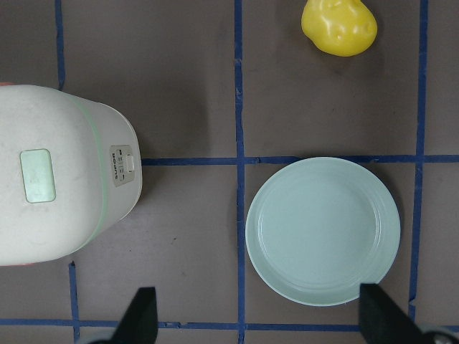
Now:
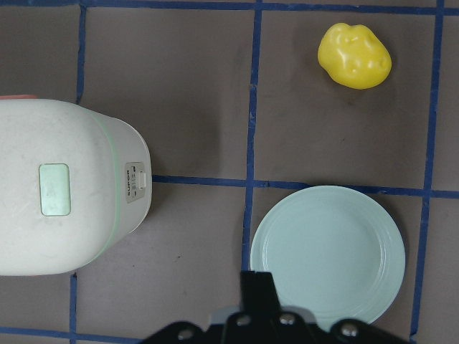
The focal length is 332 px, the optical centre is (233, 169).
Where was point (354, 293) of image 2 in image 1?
[351, 263]
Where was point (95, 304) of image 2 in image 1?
[96, 291]
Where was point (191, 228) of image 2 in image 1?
[185, 210]
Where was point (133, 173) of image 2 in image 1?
[120, 156]
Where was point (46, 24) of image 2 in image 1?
[21, 11]
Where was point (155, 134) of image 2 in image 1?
[142, 117]
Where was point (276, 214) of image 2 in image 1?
[269, 190]
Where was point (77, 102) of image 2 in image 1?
[60, 88]
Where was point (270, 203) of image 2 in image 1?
[262, 179]
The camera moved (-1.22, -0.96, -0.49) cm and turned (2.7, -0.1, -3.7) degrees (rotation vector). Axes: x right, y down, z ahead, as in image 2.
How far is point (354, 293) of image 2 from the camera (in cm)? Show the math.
In image 1: (351, 263)
Lens distortion: small
Corrected for the turn = (351, 263) rotated by (-2.7, 0.1, 3.7) degrees = (347, 288)
Parallax in x = 347 - 354 = -7 px, too small to triangulate
Estimated depth ≈ 45.5 cm
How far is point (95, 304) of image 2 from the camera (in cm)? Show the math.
In image 1: (96, 291)
Lens distortion: small
Corrected for the turn = (96, 291) rotated by (-2.7, 0.1, 3.7) degrees = (86, 300)
Parallax in x = 86 - 95 = -9 px, too small to triangulate
Estimated depth ≈ 48.4 cm
